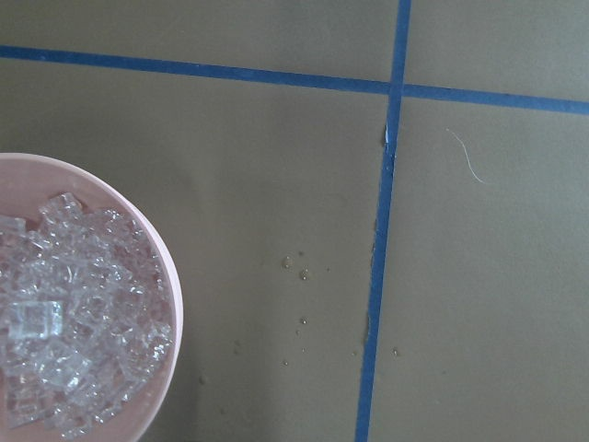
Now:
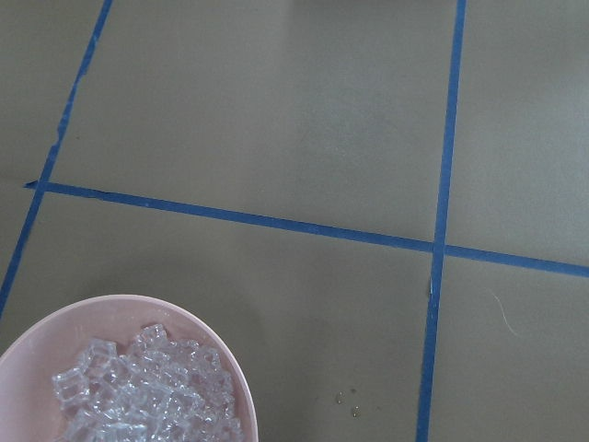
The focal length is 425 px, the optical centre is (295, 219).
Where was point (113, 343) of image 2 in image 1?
[22, 220]
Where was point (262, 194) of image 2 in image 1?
[183, 36]
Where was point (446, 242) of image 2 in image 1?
[405, 81]
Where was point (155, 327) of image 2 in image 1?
[62, 196]
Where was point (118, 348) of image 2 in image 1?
[28, 225]
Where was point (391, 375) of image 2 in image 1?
[342, 234]
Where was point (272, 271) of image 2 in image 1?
[202, 128]
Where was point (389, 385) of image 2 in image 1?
[340, 245]
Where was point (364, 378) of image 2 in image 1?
[312, 240]
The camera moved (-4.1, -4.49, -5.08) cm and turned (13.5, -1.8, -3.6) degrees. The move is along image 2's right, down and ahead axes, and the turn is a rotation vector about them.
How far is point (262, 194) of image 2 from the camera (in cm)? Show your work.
Same point in image 1: (183, 36)
Lens distortion: small
Corrected for the turn = (183, 36) rotated by (-13.5, 1.8, 3.6) degrees = (212, 141)
Parallax in y = 141 - 194 = -53 px
Pixels from centre = 141 - 219 = -78 px
Depth = (focal length × move down - pixels from centre × move ahead) / parallax = (425 × (-4.49) - (-78) × (-5.08)) / (-53) = (-1908.25 - 396.24) / (-53) = -2304.49 / (-53) = 43.5 cm
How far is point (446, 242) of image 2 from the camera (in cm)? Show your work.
Same point in image 1: (405, 81)
Lens distortion: small
Corrected for the turn = (405, 81) rotated by (-13.5, 1.8, 3.6) degrees = (419, 192)
Parallax in y = 192 - 242 = -50 px
Pixels from centre = 192 - 219 = -27 px
Depth = (focal length × move down - pixels from centre × move ahead) / parallax = (425 × (-4.49) - (-27) × (-5.08)) / (-50) = (-1908.25 - 137.16) / (-50) = -2045.41 / (-50) = 40.9 cm
